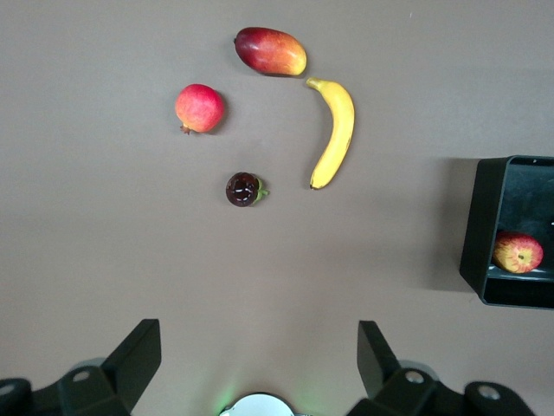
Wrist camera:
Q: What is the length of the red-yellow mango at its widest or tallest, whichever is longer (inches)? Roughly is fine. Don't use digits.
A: five inches
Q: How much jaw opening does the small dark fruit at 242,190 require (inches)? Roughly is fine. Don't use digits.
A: three inches
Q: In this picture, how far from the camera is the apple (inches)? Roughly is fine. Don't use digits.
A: twenty-two inches
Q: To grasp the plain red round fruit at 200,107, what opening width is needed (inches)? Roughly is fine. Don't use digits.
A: three inches
